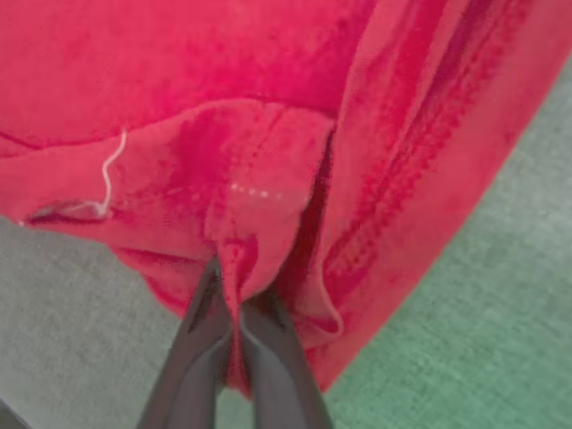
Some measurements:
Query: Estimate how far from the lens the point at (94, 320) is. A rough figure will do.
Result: 12 centimetres
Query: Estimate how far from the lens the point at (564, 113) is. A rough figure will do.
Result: 9 centimetres
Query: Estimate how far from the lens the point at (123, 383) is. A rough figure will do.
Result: 12 centimetres
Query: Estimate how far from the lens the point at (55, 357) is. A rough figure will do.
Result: 13 centimetres
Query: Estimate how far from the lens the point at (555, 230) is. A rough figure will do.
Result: 10 centimetres
